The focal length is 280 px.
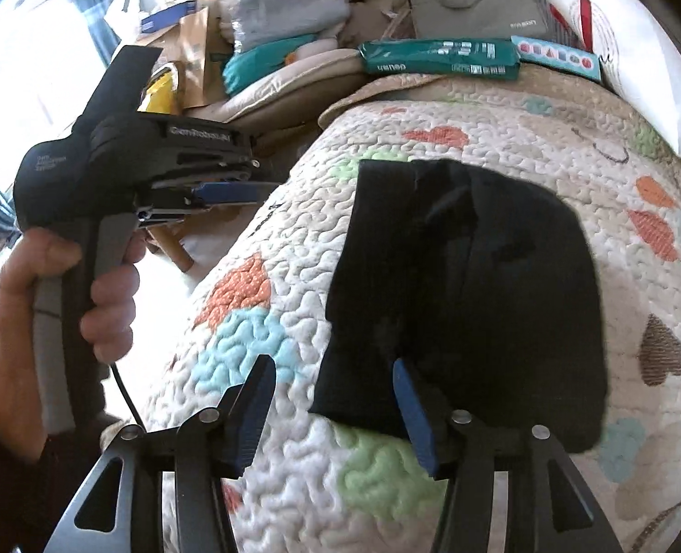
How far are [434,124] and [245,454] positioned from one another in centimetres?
43.9

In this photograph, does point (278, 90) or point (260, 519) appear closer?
point (260, 519)

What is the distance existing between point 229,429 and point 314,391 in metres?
0.108

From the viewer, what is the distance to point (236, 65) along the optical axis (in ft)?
1.687

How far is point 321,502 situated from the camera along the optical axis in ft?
0.421

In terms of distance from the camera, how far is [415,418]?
0.083m

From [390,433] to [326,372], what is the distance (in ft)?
0.186

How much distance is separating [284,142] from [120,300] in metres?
1.339

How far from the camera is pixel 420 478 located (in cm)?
12.8

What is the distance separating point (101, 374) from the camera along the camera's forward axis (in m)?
0.094

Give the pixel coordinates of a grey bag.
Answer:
(479, 6)

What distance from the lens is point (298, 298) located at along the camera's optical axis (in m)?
0.229

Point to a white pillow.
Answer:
(633, 60)

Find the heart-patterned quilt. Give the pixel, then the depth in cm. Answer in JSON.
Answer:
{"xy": [542, 128], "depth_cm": 31.0}

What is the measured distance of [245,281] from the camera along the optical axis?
25.9cm

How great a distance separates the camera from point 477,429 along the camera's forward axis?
0.212ft

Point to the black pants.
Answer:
(469, 293)

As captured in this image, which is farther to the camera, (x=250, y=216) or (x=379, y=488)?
(x=250, y=216)

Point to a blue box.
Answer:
[556,55]

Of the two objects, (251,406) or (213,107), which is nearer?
(251,406)

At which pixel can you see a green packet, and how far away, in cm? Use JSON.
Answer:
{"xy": [437, 58], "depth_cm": 39.1}

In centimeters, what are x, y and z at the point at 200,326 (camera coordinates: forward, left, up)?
(24.3, 13.4, -4.7)

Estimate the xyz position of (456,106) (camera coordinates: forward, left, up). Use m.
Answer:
(0.399, -0.206, 0.302)
